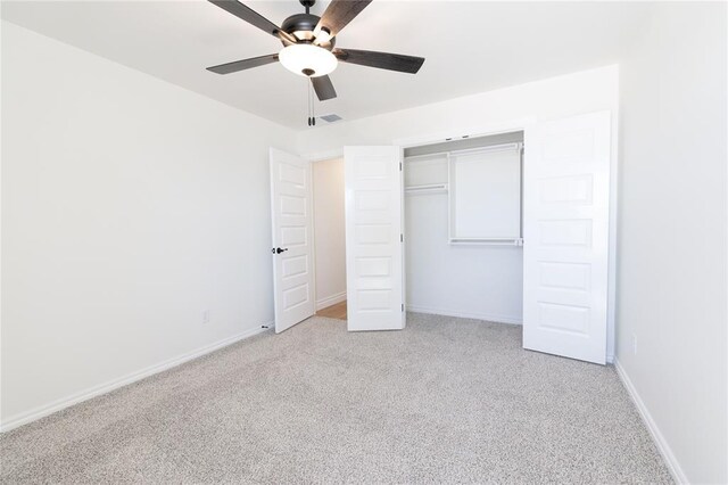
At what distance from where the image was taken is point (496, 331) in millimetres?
3525

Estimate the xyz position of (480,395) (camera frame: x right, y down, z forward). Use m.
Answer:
(0.82, 1.08, 2.24)

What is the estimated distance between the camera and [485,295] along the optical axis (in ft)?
13.0

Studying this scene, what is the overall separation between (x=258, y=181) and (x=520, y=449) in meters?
3.43

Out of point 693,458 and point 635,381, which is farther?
point 635,381

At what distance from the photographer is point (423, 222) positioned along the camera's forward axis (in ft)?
14.2

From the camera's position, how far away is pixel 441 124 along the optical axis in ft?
11.1

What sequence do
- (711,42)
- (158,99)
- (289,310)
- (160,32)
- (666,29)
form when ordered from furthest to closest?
1. (289,310)
2. (158,99)
3. (160,32)
4. (666,29)
5. (711,42)

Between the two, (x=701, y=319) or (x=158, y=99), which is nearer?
(x=701, y=319)

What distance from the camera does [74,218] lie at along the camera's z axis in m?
2.25

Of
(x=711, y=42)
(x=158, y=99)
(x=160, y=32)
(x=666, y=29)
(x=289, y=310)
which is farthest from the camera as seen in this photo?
(x=289, y=310)

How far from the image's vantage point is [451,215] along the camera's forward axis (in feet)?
13.2

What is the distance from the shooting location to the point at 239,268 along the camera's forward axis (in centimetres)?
349

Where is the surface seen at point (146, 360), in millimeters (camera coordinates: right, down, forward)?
(-1831, 990, 2666)

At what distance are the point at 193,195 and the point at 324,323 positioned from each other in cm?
208

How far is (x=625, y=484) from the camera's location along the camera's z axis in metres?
1.45

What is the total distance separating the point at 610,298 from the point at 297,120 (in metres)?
3.69

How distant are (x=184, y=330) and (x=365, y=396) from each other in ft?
6.04

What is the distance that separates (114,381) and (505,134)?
4.47 m

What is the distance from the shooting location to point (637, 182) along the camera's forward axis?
2145mm

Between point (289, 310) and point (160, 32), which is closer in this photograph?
point (160, 32)

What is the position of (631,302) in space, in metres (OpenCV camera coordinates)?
(1.90, 0.42, 2.25)

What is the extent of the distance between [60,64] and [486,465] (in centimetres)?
362
